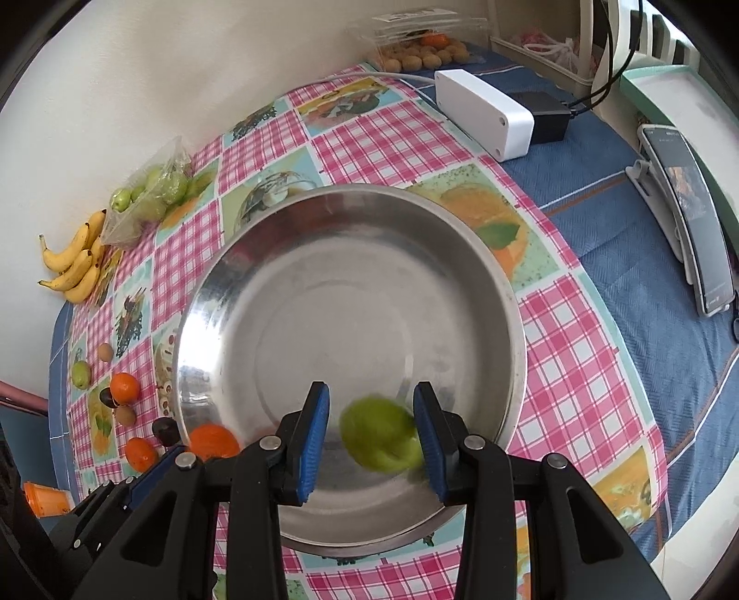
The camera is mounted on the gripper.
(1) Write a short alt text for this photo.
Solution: A robot gripper reaches over a wide metal bowl on a table scattered with fruit.
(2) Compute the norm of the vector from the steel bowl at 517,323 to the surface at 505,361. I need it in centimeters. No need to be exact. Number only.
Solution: 2
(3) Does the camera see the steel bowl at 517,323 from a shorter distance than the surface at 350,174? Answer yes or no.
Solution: Yes.
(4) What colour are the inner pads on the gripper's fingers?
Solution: The inner pads on the gripper's fingers are blue.
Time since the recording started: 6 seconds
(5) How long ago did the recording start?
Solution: 6 seconds ago
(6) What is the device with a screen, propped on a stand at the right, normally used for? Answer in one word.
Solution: Communication
